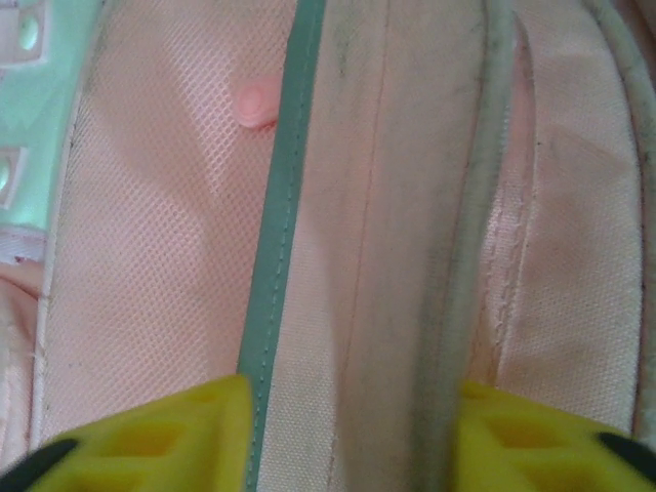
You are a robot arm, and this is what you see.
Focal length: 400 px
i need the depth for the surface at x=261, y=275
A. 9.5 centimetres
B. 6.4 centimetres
A
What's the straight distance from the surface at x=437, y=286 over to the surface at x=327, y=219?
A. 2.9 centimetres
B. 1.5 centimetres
A
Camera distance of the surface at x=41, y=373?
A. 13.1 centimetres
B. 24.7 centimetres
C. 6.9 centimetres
A
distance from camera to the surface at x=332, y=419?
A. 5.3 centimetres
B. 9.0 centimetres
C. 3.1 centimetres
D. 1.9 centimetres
B
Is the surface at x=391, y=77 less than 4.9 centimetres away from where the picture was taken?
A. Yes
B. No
B
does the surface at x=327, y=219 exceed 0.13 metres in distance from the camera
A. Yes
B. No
B
